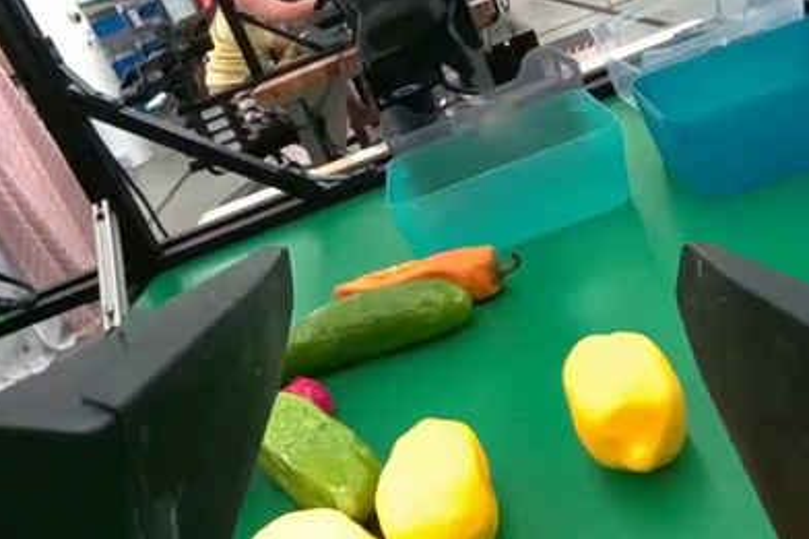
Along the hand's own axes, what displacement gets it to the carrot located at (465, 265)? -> right by 26 mm; down by 174 mm; forward by 330 mm
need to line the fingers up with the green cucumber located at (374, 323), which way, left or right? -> left
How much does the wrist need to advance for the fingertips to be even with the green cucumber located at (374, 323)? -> 292 mm
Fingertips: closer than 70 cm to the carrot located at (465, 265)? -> yes
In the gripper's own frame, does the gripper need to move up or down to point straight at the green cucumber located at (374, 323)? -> down
